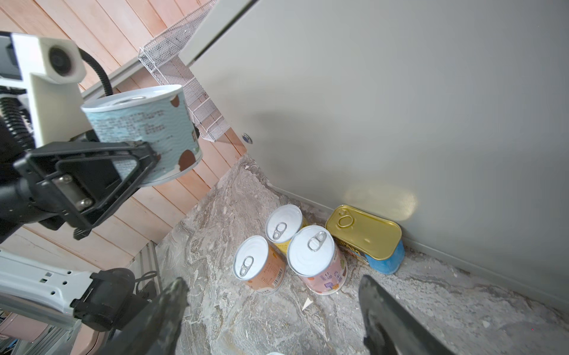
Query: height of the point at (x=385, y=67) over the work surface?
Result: Approx. 247 mm.
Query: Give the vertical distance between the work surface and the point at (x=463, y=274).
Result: Approx. 0 mm.
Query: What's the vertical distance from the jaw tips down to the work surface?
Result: Approx. 229 mm.
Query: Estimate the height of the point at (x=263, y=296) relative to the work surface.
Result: Approx. 0 mm.
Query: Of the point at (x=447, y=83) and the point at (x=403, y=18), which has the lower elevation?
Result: The point at (x=447, y=83).
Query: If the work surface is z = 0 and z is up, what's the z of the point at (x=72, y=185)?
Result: Approx. 305 mm.
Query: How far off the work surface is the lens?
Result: Approx. 312 mm.
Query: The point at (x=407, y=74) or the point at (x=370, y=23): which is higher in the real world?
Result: The point at (x=370, y=23).
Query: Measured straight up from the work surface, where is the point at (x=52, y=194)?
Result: Approx. 309 mm.
